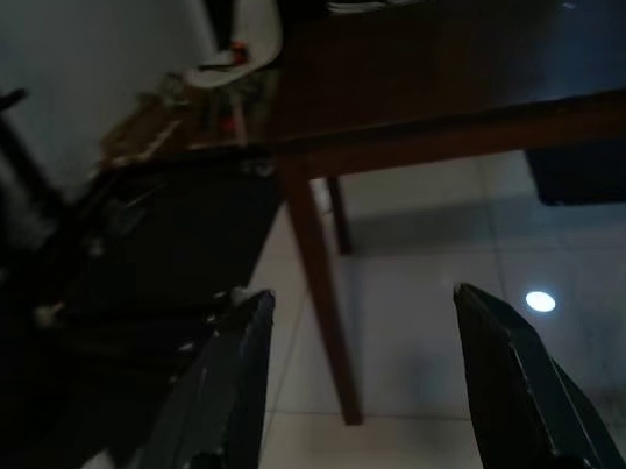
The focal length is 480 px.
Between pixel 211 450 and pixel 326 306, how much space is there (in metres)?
0.693

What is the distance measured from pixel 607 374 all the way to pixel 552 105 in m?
0.648

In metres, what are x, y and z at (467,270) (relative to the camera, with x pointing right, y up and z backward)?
(0.393, -0.092, -1.198)

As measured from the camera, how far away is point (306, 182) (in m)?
0.634

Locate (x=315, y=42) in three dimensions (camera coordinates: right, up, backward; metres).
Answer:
(0.006, 0.361, -0.901)

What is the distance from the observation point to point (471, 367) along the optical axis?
3.98 inches

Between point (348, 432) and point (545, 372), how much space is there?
2.937ft

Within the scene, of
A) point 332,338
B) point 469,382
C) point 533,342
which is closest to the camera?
point 533,342

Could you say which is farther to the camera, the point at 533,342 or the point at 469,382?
the point at 469,382

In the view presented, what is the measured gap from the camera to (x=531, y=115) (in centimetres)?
54.5

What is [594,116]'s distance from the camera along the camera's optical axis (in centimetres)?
53.6

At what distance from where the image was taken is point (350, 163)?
0.610 m

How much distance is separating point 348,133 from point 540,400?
0.533m

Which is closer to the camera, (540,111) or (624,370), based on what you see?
(540,111)

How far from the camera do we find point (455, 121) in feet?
1.837

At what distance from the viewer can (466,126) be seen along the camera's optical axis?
56.1cm

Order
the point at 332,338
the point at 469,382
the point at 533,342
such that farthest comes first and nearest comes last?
1. the point at 332,338
2. the point at 469,382
3. the point at 533,342

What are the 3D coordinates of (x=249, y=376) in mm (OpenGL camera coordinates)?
(-11, -25, -85)

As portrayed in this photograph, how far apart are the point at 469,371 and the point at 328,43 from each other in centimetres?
86.4

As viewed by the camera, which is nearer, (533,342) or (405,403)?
(533,342)

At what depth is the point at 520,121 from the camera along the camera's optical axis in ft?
1.804

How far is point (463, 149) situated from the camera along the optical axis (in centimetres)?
57.8

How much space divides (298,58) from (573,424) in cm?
85.9
